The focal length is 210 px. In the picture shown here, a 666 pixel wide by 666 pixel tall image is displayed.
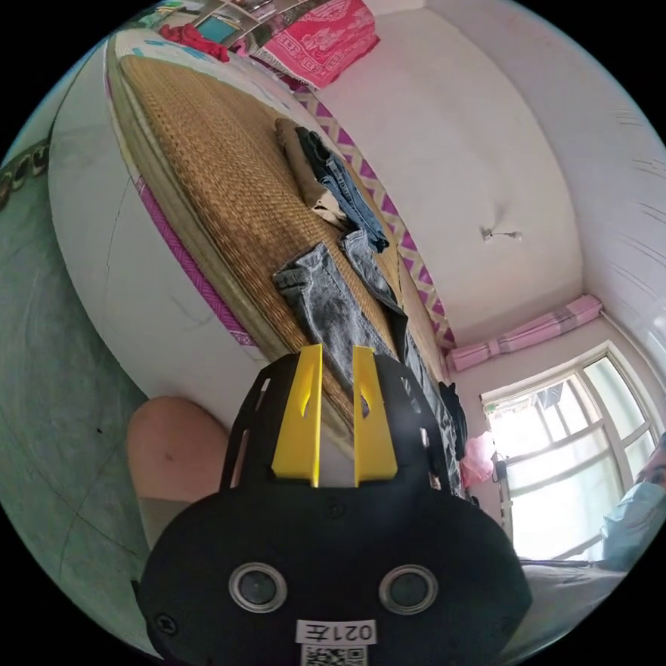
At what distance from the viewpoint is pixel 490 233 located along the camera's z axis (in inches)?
93.38

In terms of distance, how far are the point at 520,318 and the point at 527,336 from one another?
1.568ft

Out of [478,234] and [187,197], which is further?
[478,234]

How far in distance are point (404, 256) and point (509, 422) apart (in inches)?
111.30

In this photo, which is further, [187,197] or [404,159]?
[404,159]

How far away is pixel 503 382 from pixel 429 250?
88.49 inches

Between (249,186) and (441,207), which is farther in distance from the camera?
(441,207)

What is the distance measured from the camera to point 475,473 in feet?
5.06

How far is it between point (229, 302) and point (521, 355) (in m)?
3.83

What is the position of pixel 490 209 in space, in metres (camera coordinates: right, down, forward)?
(2.188, -1.783, 2.201)

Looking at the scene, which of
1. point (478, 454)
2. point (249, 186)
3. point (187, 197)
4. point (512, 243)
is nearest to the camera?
point (187, 197)

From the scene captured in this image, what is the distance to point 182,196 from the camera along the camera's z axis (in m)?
0.25

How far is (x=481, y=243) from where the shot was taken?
2.50 metres

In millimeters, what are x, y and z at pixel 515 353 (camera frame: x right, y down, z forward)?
(2904, 279, 2621)

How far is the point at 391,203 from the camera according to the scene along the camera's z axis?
8.430 feet

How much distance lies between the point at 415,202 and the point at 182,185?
10.044 ft

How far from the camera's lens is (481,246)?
8.273 feet

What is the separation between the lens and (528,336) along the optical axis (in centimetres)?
249.5

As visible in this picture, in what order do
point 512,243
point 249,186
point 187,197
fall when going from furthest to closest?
point 512,243, point 249,186, point 187,197

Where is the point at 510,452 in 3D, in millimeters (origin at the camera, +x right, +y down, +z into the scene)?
(2255, 1482, 1832)

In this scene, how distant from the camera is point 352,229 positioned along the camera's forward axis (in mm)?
796

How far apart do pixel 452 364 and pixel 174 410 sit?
3745mm

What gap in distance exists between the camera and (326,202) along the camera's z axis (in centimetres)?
60.6
